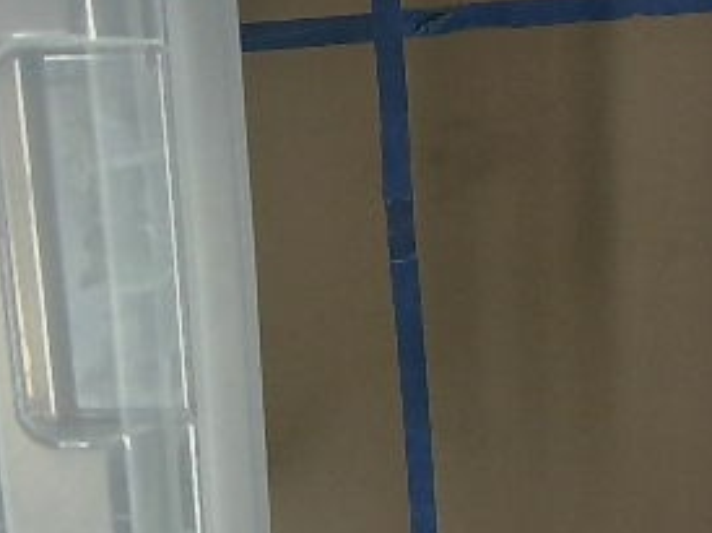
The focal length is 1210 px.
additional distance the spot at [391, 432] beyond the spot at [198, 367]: 18cm
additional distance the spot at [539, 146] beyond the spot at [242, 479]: 15cm
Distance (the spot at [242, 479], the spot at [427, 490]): 20cm
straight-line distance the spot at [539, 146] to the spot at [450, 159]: 3cm
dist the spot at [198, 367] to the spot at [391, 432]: 19cm
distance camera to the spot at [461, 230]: 44cm
